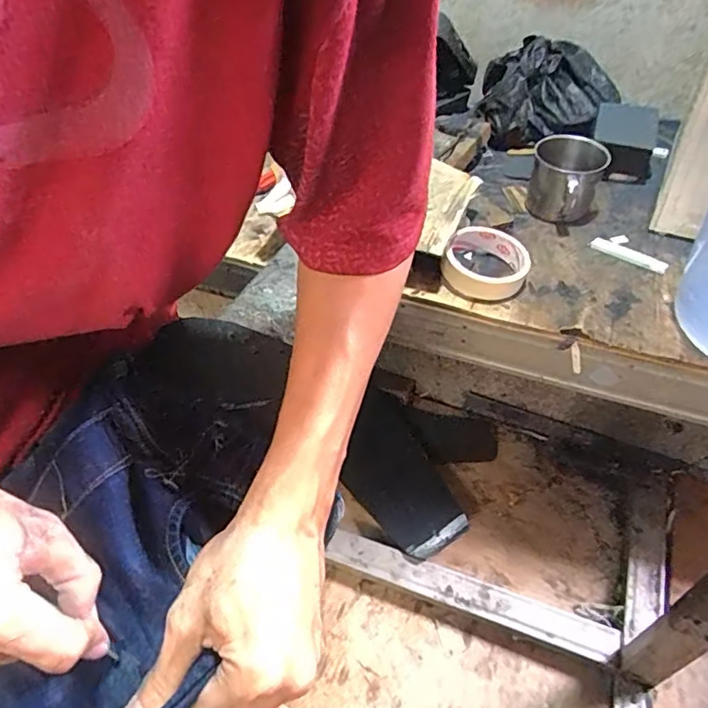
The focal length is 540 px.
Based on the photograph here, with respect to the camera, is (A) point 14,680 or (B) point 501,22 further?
(B) point 501,22

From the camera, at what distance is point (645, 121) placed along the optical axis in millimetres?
660

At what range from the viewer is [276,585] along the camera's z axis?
0.973 feet

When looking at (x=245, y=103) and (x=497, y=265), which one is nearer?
(x=245, y=103)

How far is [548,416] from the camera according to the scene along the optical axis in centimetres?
130.4

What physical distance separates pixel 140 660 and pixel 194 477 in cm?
10.7

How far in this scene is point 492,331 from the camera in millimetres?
546

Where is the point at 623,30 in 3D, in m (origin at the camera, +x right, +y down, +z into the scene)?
(0.400, -0.480, 0.792)

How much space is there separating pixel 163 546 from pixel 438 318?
1.161 ft

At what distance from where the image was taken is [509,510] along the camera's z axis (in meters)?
1.255

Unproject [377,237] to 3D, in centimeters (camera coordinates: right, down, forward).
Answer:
(1.5, -7.2, 33.3)

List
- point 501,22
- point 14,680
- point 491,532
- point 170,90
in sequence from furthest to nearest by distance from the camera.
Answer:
point 491,532 → point 501,22 → point 14,680 → point 170,90

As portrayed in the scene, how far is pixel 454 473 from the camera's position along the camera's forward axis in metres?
1.301

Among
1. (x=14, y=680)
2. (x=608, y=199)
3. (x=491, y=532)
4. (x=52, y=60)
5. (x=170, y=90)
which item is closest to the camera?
(x=52, y=60)

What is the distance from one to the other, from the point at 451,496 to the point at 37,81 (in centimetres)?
115.8

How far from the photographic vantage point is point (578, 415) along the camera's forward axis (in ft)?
4.214

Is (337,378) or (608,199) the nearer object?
(337,378)

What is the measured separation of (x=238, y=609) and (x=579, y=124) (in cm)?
70.4

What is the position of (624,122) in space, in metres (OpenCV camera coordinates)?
(0.347, -0.296, 0.683)

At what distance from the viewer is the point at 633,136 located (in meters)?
0.672

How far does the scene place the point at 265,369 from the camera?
0.428m

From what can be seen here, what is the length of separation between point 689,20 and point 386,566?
108.8cm

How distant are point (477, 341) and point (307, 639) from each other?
361mm
